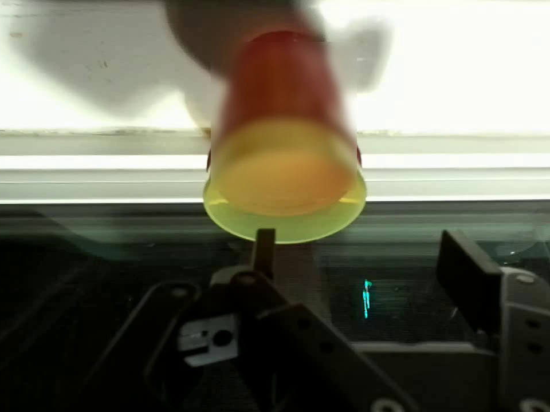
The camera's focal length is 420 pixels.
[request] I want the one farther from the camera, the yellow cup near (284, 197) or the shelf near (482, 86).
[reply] The shelf is farther.
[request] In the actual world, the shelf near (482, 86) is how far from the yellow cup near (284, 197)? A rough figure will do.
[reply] approx 17 centimeters
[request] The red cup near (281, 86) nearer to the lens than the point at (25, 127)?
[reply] Yes.
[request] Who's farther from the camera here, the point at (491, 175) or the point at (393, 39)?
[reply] The point at (491, 175) is further.
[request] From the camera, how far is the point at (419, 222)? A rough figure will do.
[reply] Estimated at 32 centimeters.
